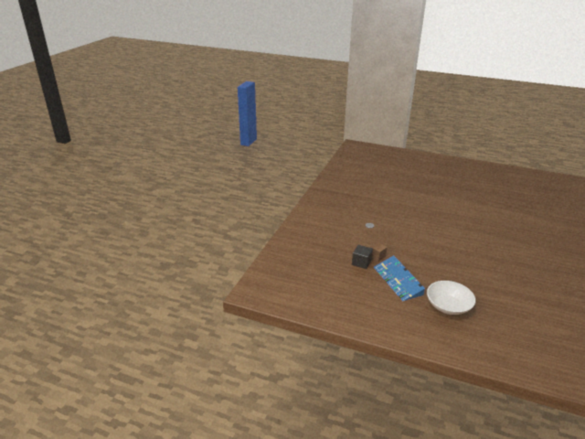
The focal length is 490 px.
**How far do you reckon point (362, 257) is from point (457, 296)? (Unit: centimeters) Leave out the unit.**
20.7

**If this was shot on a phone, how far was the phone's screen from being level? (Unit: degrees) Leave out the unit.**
57

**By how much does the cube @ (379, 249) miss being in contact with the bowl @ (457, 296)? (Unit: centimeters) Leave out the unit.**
14.1

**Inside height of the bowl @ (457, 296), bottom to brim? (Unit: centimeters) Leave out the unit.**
2.2

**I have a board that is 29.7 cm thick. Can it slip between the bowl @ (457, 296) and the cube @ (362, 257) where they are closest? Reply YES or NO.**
NO

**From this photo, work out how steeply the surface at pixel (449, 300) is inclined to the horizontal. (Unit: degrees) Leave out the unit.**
1

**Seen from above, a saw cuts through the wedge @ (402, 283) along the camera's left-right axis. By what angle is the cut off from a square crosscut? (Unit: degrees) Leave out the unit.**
22

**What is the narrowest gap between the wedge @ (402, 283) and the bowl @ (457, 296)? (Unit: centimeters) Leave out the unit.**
1.2

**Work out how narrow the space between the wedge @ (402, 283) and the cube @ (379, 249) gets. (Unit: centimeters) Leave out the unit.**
1.3

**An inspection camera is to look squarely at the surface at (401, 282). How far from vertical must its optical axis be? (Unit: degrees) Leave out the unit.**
21

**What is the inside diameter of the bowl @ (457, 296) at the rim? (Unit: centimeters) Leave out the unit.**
8.6

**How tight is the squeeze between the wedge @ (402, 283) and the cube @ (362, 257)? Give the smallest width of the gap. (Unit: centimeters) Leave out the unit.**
1.1

